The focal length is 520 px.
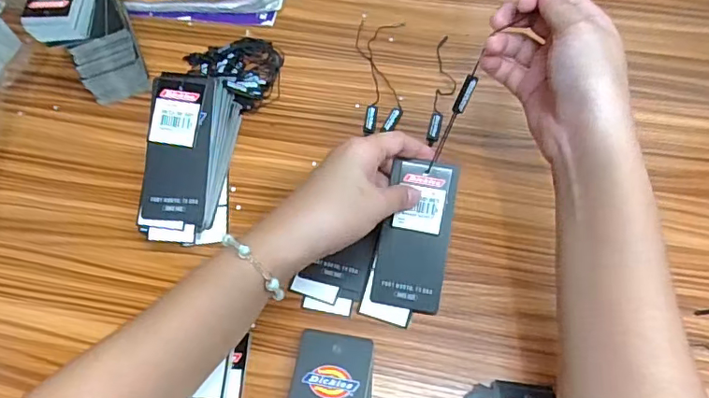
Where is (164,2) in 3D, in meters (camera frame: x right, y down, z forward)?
(-0.196, -0.203, 0.540)

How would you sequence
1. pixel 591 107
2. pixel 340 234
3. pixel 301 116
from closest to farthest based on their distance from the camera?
pixel 591 107, pixel 340 234, pixel 301 116

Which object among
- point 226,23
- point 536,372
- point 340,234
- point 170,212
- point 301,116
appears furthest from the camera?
point 226,23

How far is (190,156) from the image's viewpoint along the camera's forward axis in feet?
1.286

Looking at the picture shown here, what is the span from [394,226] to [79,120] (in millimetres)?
312

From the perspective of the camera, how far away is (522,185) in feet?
1.378

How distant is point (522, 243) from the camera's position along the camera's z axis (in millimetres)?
395

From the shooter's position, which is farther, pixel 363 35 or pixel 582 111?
pixel 363 35

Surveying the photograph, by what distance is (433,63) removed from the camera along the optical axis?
488 mm

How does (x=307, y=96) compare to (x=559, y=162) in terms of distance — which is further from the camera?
(x=307, y=96)

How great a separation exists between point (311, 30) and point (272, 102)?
0.314 ft

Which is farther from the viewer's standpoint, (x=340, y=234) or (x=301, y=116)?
(x=301, y=116)

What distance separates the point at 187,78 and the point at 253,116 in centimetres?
7.9

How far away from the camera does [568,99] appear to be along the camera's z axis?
0.287 meters

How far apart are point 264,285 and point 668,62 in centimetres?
43.1

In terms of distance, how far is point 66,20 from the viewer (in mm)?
421

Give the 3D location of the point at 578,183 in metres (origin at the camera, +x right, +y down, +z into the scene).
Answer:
(0.123, -0.008, 0.288)

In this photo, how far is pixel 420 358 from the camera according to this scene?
1.194 ft

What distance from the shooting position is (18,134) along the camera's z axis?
0.471m

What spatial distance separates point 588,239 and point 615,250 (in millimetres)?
15

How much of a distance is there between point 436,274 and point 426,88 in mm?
183

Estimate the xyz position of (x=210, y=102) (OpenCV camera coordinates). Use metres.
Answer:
(-0.109, -0.073, 0.397)

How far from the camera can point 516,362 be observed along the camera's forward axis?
14.11 inches
